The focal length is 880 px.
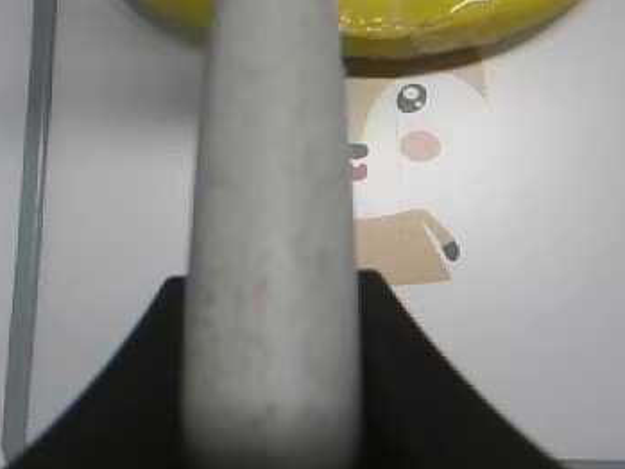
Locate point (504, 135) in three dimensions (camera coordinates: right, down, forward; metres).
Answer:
(0.063, -0.033, 0.291)

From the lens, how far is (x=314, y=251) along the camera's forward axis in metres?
0.09

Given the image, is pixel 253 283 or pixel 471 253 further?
pixel 471 253

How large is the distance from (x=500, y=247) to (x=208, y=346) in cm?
21.1

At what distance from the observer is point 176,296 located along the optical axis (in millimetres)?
111

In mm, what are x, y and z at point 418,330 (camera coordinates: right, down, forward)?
(12, 11, 104)

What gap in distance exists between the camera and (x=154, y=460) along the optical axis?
3.08 inches

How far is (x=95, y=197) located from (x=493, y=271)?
0.436 feet

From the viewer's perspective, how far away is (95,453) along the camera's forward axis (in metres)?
0.08

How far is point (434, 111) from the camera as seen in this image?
0.958ft

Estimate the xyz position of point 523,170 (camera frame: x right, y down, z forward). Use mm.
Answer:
(69, -21, 290)

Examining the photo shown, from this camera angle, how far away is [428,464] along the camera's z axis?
0.254ft

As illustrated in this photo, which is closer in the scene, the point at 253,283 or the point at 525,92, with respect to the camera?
the point at 253,283

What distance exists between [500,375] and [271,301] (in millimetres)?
208

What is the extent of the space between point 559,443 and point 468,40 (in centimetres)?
12.8

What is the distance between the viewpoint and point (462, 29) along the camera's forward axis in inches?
10.65

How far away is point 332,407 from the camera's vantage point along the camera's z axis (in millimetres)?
87

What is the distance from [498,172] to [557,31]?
0.05 metres

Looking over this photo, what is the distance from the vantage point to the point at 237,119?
0.319ft

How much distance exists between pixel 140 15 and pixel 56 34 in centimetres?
3.0
